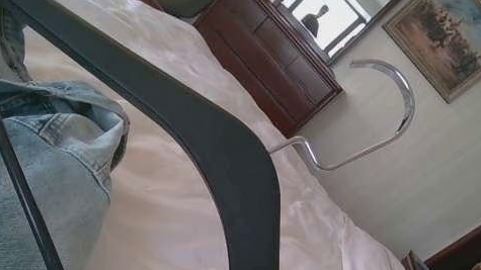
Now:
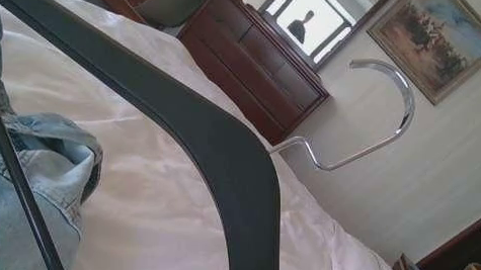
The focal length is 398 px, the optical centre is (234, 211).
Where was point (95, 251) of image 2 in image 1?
[117, 222]
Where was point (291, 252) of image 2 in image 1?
[302, 239]
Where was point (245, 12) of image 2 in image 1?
[260, 4]
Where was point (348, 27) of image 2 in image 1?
[363, 23]
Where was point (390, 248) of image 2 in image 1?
[399, 243]
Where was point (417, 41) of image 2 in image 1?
[433, 38]
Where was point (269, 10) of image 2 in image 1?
[285, 3]
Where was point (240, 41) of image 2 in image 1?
[254, 33]
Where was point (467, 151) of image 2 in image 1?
[479, 150]
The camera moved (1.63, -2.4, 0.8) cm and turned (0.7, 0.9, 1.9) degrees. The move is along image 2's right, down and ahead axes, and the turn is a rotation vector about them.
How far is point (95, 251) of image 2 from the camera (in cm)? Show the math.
In image 1: (117, 222)
Lens distortion: small
Without the rotation = (117, 222) rotated by (-0.7, -0.9, -1.9) degrees = (111, 231)
Parallax in y = 231 - 251 = -20 px
Pixels from centre = 231 - 211 = 20 px
Depth = (focal length × move down - pixels from centre × move ahead) / parallax = (398 × (-2.4) - 20 × 0.8) / (-20) = (-955.2 - 16) / (-20) = -971.2 / (-20) = 48.6 cm
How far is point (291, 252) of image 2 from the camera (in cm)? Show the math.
In image 1: (302, 239)
Lens distortion: small
Without the rotation = (302, 239) rotated by (-0.7, -0.9, -1.9) degrees = (297, 242)
Parallax in y = 242 - 252 = -10 px
Pixels from centre = 242 - 211 = 31 px
Depth = (focal length × move down - pixels from centre × move ahead) / parallax = (398 × (-2.4) - 31 × 0.8) / (-10) = (-955.2 - 24.8) / (-10) = -980 / (-10) = 98.0 cm
